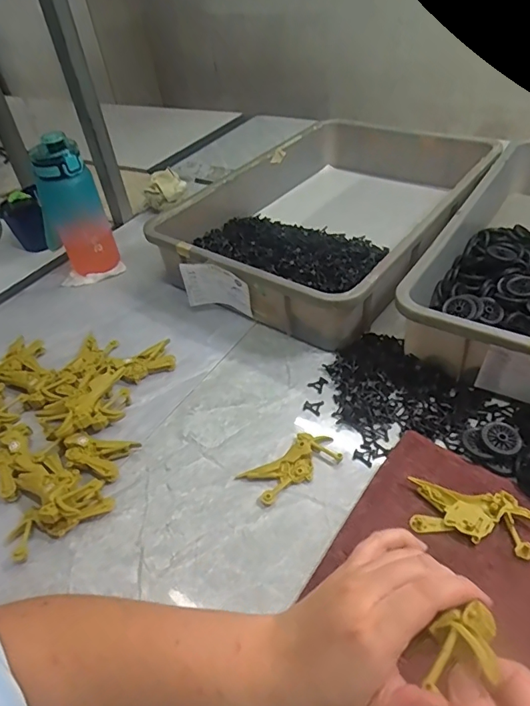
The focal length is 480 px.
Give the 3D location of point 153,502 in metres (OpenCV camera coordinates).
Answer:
(-0.113, 0.151, 0.485)

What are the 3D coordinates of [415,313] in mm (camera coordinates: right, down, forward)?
(161, -43, 512)

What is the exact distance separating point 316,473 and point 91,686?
262mm

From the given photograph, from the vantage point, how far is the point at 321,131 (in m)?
0.952

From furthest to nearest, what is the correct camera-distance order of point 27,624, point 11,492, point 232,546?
point 11,492 → point 232,546 → point 27,624

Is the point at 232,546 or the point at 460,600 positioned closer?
the point at 460,600

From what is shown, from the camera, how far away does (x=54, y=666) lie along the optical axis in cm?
30.3

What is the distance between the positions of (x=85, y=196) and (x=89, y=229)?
0.059 m

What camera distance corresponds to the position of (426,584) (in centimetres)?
26.0

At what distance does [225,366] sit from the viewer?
621mm

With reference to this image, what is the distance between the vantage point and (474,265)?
64.5 centimetres

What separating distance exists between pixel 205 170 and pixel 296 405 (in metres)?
0.768

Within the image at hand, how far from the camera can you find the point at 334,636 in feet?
0.832

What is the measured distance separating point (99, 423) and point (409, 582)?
0.394 metres

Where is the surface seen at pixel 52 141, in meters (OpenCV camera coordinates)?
(-0.296, -0.294, 0.666)

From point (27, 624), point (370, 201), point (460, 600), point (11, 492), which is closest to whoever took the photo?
point (460, 600)

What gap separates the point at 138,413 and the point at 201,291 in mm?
195

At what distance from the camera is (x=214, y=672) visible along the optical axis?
28.5 cm

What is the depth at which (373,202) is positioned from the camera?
3.104 feet

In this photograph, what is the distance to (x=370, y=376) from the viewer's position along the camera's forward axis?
1.807 ft

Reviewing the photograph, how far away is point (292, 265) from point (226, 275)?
143 millimetres

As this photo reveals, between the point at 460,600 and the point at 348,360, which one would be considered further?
the point at 348,360

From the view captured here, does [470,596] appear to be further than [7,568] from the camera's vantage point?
No
